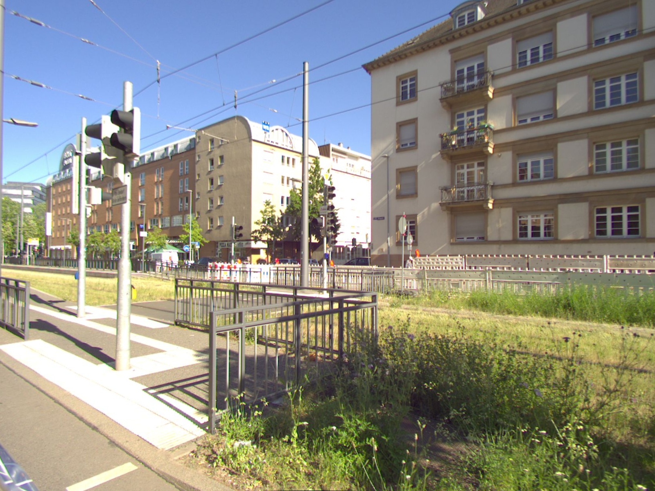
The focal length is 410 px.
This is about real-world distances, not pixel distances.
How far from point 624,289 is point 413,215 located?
1698 cm

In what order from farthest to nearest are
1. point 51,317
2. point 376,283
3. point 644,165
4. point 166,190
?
point 166,190, point 644,165, point 376,283, point 51,317

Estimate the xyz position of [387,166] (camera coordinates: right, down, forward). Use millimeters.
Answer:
(4180, -5346, 28578)

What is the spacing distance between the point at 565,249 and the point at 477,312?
13799mm

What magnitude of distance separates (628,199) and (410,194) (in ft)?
38.2

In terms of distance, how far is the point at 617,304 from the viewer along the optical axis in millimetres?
9686

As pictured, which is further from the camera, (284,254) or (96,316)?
(284,254)

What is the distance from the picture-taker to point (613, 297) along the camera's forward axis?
9877 mm

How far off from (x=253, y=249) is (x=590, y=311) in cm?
4598

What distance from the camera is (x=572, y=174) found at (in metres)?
21.5

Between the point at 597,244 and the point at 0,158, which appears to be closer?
the point at 0,158

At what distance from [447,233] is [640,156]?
32.9 ft

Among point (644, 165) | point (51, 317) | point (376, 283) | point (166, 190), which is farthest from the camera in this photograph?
point (166, 190)

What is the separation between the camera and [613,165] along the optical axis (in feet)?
68.5

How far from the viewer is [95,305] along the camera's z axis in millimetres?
11989

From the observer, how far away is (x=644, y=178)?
19.6 meters

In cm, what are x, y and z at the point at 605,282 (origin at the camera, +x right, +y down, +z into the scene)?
(735, 95, 1108)

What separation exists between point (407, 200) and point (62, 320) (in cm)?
2246

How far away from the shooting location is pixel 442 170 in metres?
26.1

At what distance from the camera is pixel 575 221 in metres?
21.4

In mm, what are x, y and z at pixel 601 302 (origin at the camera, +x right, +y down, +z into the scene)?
(6495, 1327, 9913)

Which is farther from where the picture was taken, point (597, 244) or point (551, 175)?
point (551, 175)

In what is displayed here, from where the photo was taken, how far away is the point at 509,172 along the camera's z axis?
23490mm
